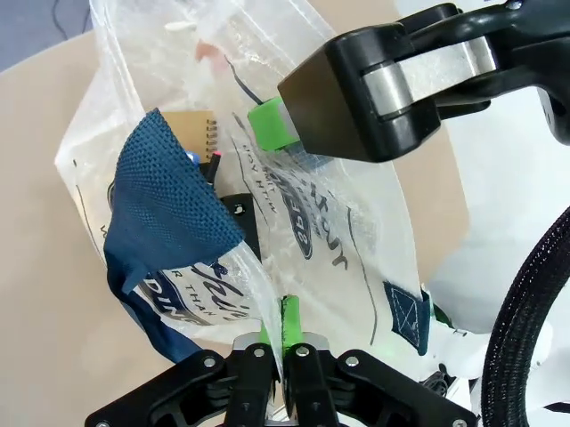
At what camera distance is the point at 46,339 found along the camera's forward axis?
0.290 metres

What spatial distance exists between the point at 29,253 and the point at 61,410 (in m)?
0.205

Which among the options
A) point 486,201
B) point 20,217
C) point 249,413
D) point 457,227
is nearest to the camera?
point 249,413

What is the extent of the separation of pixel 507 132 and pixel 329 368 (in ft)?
3.639

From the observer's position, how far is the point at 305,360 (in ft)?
0.328

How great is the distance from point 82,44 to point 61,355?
1.270 ft

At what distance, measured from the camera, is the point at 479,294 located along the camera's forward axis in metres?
1.397

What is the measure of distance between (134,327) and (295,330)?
1.017ft

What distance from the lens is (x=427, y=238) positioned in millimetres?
625

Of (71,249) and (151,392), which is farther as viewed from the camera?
(71,249)

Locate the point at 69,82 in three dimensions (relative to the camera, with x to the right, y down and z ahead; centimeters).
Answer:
(-26.7, -17.9, 29.4)

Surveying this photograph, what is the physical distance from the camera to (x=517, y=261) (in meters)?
1.128

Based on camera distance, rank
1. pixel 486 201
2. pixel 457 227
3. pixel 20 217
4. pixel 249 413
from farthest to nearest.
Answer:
pixel 486 201
pixel 457 227
pixel 20 217
pixel 249 413

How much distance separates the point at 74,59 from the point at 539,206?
1.336 m

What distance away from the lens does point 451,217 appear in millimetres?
679

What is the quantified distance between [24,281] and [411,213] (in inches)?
25.00

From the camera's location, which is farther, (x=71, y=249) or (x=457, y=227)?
(x=457, y=227)

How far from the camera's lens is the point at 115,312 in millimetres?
338

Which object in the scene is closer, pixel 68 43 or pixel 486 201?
pixel 68 43

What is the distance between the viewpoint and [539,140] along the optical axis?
797 millimetres

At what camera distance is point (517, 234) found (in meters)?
1.063

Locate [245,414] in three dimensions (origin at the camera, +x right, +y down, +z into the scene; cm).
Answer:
(-1.2, 4.8, 7.3)

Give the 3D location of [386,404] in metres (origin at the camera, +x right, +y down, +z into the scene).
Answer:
(0.029, 0.053, 0.085)
